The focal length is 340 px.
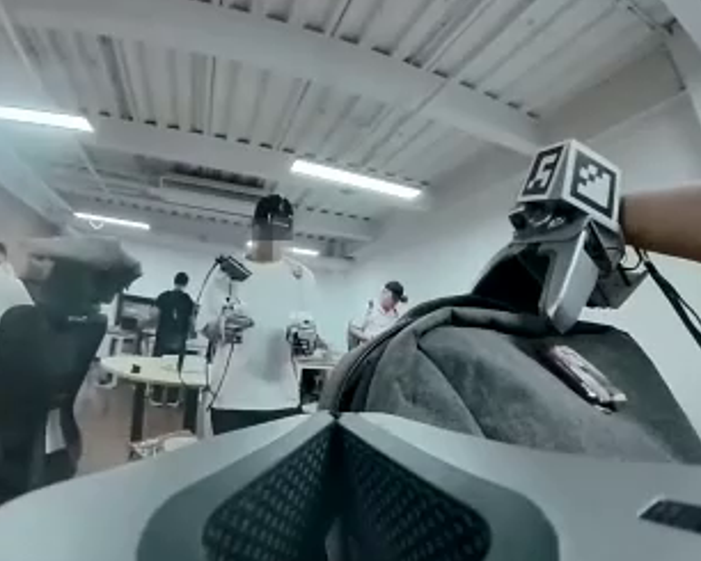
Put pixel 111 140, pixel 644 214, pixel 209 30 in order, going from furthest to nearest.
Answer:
1. pixel 111 140
2. pixel 209 30
3. pixel 644 214

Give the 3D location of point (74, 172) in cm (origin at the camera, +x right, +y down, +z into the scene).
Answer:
(-359.8, -130.7, 360.8)

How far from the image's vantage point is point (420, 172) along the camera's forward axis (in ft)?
12.926

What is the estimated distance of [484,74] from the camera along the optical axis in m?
2.251

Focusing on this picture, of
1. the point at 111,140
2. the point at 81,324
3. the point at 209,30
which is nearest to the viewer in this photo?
the point at 81,324

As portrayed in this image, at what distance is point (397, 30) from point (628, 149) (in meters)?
1.863

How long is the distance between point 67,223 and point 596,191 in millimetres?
5907

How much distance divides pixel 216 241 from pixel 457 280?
3.349m

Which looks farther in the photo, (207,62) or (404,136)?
(404,136)

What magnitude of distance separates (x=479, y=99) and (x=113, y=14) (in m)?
2.647

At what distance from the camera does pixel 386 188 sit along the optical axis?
2.973 m

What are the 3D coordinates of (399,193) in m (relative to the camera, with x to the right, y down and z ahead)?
(0.449, -0.782, 3.041)

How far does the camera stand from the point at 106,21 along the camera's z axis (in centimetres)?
141.0

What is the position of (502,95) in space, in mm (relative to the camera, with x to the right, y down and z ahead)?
(1271, -1488, 2464)

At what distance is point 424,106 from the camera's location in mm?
2148

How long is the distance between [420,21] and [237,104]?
174.2cm

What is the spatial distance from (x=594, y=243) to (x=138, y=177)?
15.280 ft

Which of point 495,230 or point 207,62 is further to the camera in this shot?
point 495,230

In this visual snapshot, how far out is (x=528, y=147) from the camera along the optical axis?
8.691 ft

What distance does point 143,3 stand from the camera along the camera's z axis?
1480mm

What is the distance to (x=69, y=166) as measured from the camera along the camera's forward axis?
3470 millimetres

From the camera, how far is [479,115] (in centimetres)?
239.7

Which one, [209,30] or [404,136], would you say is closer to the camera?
[209,30]
